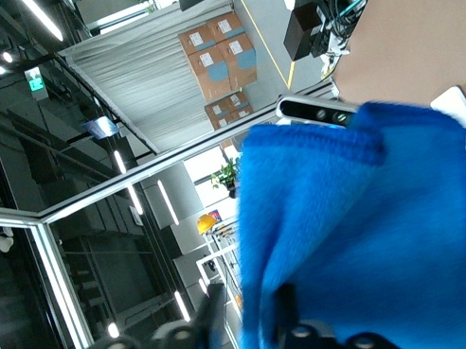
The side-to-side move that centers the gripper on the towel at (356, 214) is 2 in to the right.
